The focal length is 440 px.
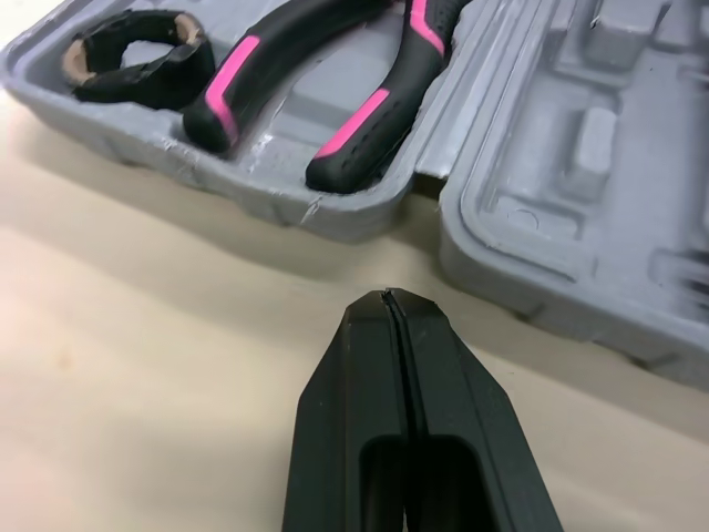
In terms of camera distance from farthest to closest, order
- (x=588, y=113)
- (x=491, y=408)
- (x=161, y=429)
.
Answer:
(x=588, y=113) > (x=161, y=429) > (x=491, y=408)

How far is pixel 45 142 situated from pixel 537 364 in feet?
0.49

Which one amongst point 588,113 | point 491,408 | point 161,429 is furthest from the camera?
point 588,113

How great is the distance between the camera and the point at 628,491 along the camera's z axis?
0.261 ft

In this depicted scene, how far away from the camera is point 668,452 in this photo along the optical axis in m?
0.09

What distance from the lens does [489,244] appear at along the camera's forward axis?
0.286ft

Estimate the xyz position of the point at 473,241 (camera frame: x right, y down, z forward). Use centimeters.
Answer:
(2.4, -0.5, 8.9)

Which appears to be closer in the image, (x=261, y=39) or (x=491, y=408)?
(x=491, y=408)

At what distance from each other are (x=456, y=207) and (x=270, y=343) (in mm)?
50

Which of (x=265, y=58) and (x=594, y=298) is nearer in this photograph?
(x=594, y=298)

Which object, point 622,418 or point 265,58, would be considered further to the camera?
point 265,58

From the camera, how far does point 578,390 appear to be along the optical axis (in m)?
0.09

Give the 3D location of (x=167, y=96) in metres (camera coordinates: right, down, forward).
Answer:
(-0.051, -0.046, 0.116)

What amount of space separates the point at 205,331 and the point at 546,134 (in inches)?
3.76

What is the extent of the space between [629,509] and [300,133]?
0.351ft

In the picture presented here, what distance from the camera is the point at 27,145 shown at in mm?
129

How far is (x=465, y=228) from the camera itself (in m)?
0.09

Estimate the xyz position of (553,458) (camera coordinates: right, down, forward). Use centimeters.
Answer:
(3.8, 3.7, 8.4)

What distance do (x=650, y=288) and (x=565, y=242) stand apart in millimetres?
20

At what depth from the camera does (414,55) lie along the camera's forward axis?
115 mm

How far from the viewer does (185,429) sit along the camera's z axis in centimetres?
8.8

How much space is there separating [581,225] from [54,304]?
12.4 cm

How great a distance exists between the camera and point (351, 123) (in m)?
0.10
